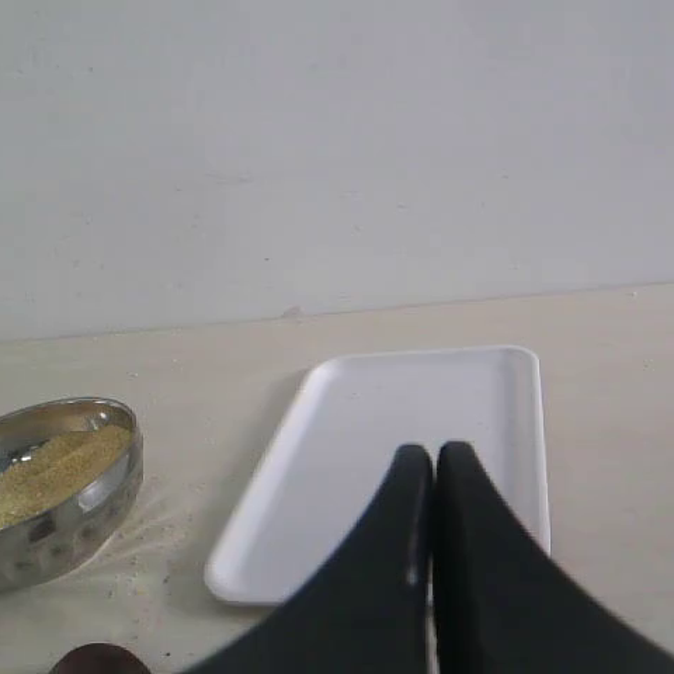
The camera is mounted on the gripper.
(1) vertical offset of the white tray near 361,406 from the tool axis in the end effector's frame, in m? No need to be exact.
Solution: The up/down move of the end effector in its own frame that lines it up with the white tray near 361,406 is 0.19 metres down.
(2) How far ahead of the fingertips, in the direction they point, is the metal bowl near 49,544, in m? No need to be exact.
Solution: 0.21 metres forward.
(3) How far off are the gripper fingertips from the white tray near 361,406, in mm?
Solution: Looks like 435 millimetres.
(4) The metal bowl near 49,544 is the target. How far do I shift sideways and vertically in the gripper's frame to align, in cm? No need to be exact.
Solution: Shift 21 centimetres to the left and 18 centimetres down.
